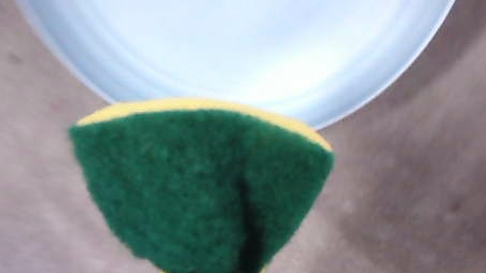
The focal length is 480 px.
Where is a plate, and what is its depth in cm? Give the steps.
Position in the image: (297, 24)
Edge pixels: (37, 30), (436, 30)
Size in the image = 436 − 37 = 399 px
Physical size ≈ 22.5 cm
Depth = focal length × physical size ÷ size in the image = 480 × 22.5 ÷ 399 = 27.1 cm
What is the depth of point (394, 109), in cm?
27.0
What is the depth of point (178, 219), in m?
0.127
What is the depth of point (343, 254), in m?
0.270
